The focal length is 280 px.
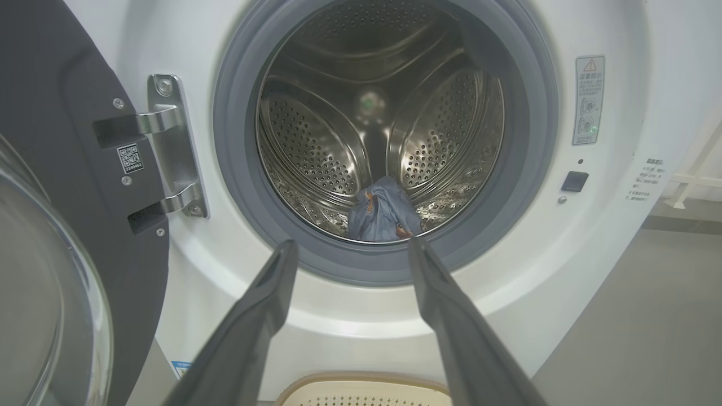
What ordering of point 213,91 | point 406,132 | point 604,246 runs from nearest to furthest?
point 213,91, point 604,246, point 406,132

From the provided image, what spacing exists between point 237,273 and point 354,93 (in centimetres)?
37.2

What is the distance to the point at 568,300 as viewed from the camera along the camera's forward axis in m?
0.34

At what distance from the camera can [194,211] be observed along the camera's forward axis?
273 millimetres

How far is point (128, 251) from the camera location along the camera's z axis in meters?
0.20

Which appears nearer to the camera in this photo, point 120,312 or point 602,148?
point 120,312

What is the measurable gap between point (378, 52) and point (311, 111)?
0.526 feet

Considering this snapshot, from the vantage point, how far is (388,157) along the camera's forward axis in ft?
1.91

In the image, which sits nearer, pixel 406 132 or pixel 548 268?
pixel 548 268

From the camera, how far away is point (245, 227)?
28.9 cm

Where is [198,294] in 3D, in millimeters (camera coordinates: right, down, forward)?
(-185, 113, 313)

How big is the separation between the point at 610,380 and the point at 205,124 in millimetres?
826

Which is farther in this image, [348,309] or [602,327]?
[602,327]

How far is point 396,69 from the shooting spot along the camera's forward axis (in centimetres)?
49.2

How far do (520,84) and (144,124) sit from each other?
301 millimetres

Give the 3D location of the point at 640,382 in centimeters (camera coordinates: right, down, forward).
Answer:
(57.3, 38.4, 52.5)

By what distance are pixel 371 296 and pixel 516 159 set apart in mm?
230

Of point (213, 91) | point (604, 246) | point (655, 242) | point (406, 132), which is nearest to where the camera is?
point (213, 91)

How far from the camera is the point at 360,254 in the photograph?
362mm

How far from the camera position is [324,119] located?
1.780 feet

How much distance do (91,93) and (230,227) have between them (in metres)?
0.16

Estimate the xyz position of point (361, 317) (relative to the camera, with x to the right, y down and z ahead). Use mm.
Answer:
(2, 163, 369)

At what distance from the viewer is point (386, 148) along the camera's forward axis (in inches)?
22.71
